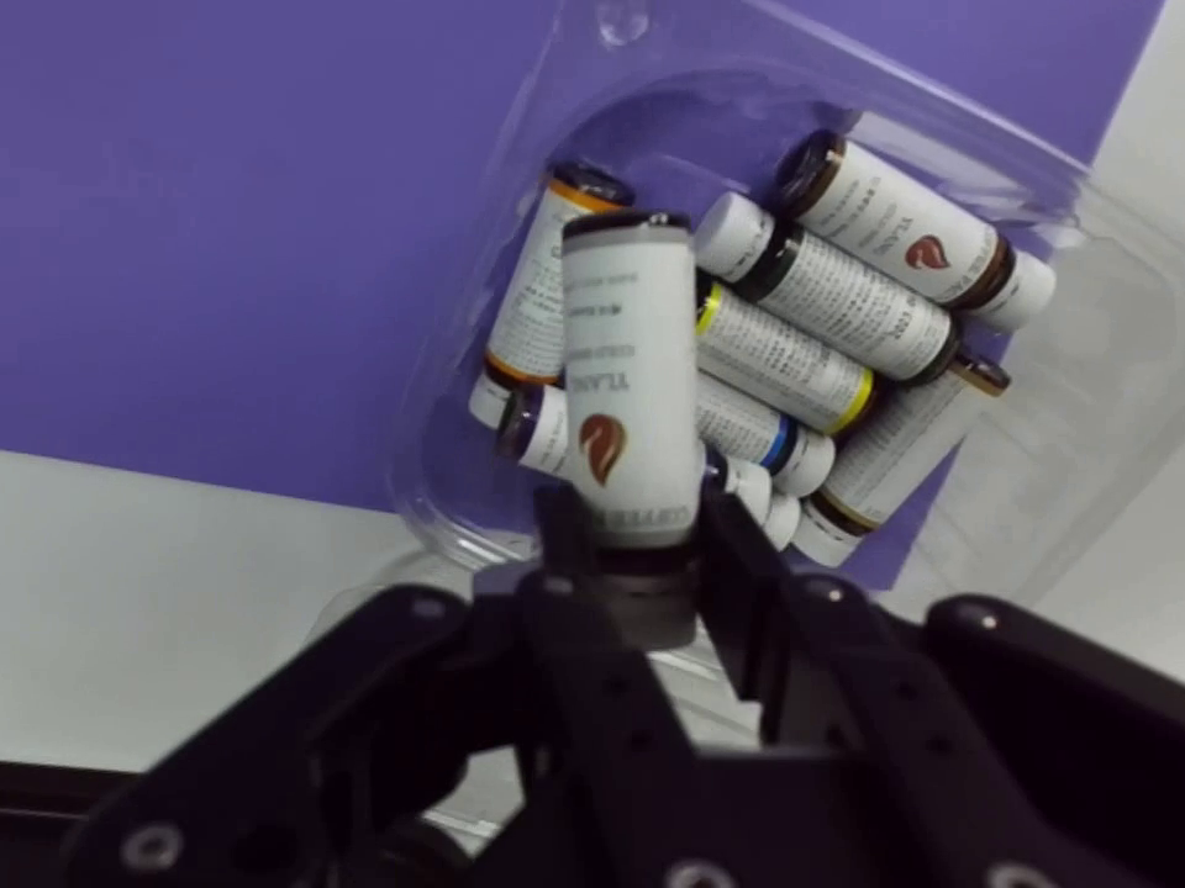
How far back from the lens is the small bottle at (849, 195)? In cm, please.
23.4 cm

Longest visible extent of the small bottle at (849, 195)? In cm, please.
8.1 cm

